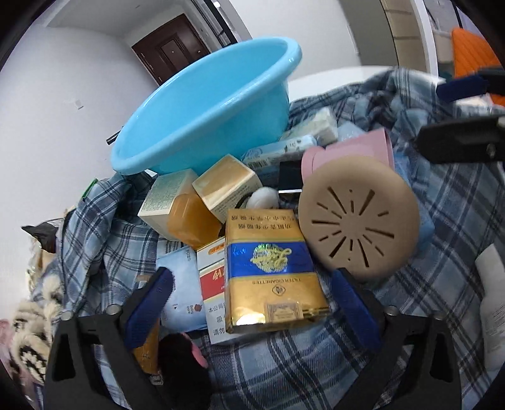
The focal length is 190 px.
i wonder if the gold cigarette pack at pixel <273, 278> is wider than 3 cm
Yes
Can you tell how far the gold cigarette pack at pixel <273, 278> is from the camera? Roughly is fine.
0.10 m
